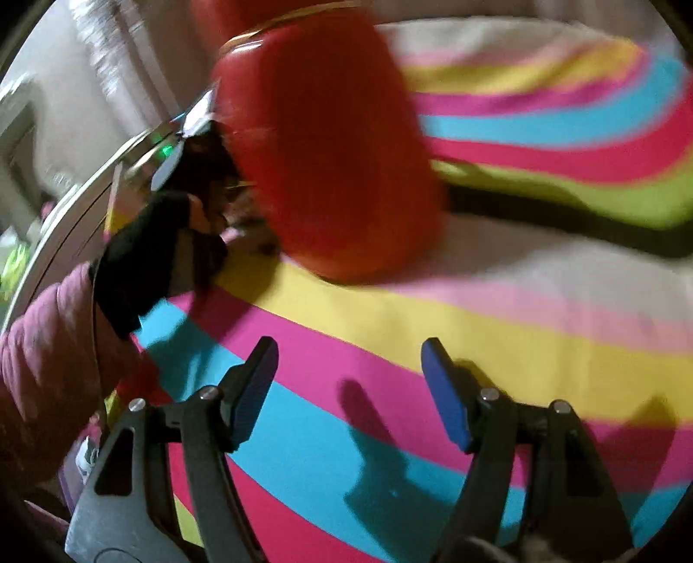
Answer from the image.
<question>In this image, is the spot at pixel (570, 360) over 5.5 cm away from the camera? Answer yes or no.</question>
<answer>Yes</answer>
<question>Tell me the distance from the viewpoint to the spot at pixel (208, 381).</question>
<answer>17.5 cm or so.</answer>
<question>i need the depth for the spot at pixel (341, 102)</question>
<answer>Around 10.4 cm.</answer>
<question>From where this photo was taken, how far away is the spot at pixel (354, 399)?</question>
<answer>Maybe 13.7 cm.</answer>
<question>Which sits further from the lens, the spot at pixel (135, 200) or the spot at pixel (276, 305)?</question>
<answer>The spot at pixel (135, 200).</answer>
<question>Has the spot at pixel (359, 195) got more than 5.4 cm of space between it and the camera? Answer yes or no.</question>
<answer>Yes</answer>
